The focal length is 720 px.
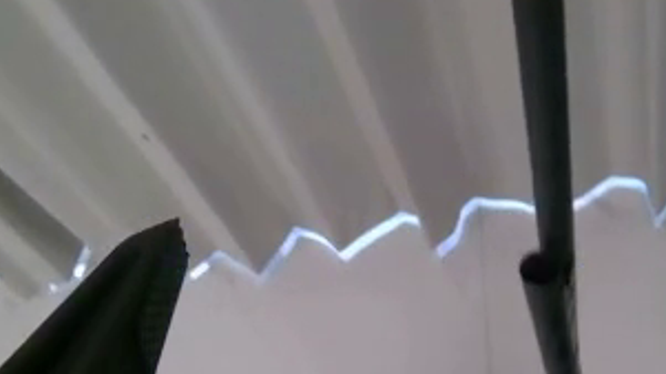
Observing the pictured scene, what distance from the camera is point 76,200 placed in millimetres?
1377

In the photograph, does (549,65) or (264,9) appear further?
(264,9)

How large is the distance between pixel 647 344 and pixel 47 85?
1.018m

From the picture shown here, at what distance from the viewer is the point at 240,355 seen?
132.6 cm

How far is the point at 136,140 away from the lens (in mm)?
1215

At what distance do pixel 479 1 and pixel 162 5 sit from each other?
441 mm

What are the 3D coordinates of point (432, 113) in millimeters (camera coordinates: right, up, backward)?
(164, 116, -1172)

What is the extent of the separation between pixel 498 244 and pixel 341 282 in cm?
30.3

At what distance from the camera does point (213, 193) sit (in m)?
1.303

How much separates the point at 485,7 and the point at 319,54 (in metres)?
0.249

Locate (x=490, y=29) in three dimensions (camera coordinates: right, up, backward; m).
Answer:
(0.230, 0.225, -1.048)

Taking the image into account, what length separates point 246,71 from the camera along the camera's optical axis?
1.104m

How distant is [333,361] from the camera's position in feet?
4.117

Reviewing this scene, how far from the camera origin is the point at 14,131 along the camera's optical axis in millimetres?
1250

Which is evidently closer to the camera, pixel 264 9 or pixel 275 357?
pixel 264 9

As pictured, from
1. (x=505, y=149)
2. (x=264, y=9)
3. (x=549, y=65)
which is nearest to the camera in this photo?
(x=549, y=65)

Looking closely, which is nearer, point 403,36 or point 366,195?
point 403,36

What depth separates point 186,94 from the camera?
3.827ft

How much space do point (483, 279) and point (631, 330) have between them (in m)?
0.272

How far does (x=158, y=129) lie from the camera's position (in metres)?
1.185

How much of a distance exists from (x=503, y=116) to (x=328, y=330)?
0.490m

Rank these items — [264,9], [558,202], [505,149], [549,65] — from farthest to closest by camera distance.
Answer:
[505,149] → [264,9] → [558,202] → [549,65]

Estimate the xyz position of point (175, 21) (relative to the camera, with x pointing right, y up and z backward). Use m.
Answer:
(-0.218, 0.233, -1.076)
